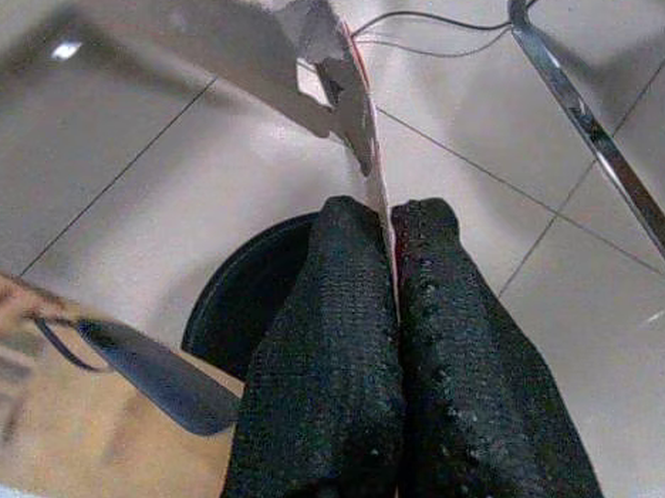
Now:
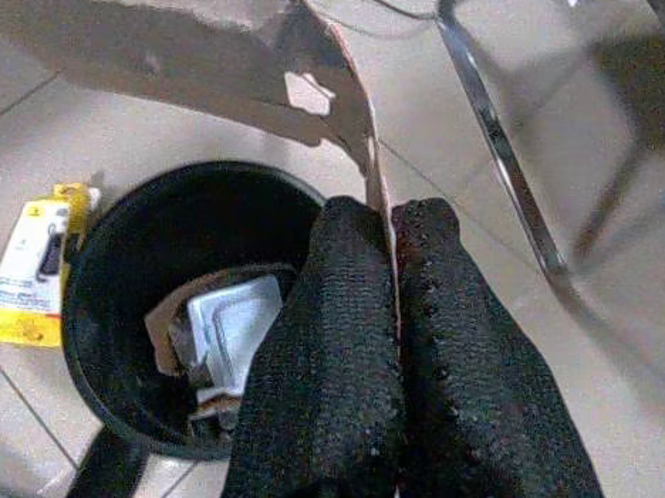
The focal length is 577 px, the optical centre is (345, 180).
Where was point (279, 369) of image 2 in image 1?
on the gripper
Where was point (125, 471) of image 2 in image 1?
out of view
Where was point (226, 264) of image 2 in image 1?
hidden
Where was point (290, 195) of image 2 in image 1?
hidden
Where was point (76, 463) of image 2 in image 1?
out of view
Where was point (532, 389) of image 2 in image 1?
on the gripper
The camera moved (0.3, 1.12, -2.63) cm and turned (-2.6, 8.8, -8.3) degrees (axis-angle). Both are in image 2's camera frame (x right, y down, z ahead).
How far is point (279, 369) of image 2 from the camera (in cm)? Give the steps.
In image 1: it moves with the camera, so can't triangulate
Depth ≈ 6.2 cm
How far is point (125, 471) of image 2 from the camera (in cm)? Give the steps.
In image 1: out of view, so can't triangulate
Depth ≈ 63.0 cm
